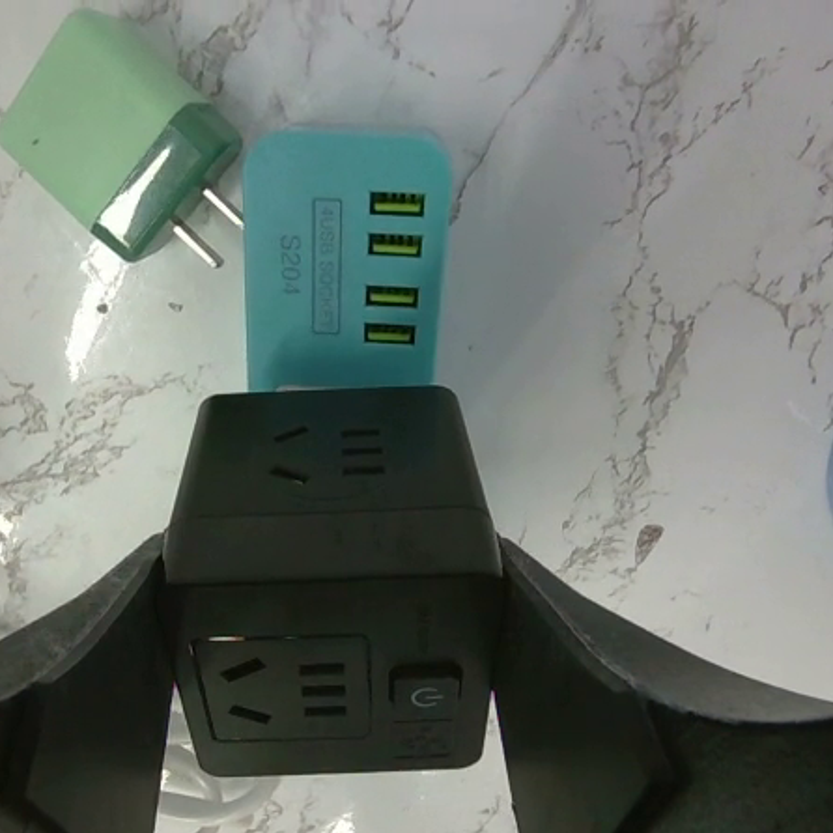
If this photo were mirrored horizontally, which would appear on the right, the plug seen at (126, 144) or the black cube socket adapter?
a. the plug
b. the black cube socket adapter
Answer:
a
Trimming the picture strip by strip from its bottom, does the black cube socket adapter survive longer than the plug?
a. no
b. yes
Answer:
a
If the plug is the target, which direction of camera turn would correct the aim, right or left?
a. right
b. left
Answer:
b
